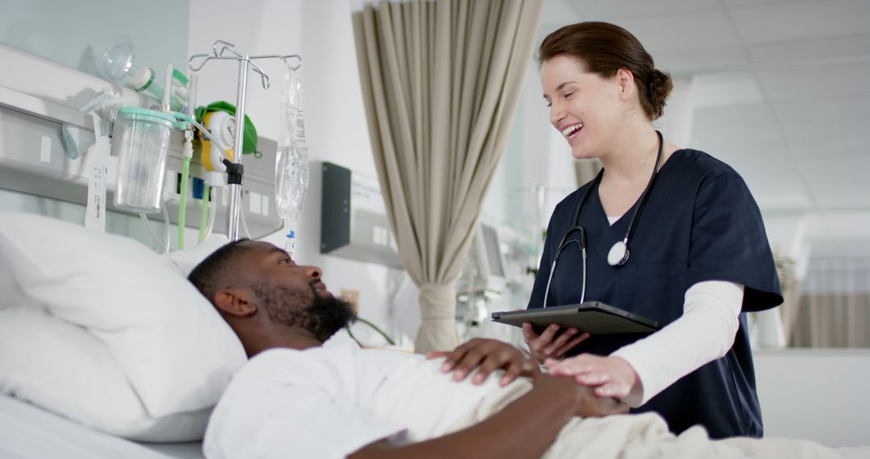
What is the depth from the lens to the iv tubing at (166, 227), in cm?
204.9
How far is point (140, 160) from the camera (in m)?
1.873
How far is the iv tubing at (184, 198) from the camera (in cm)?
204.9
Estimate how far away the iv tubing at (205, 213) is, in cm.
216.0
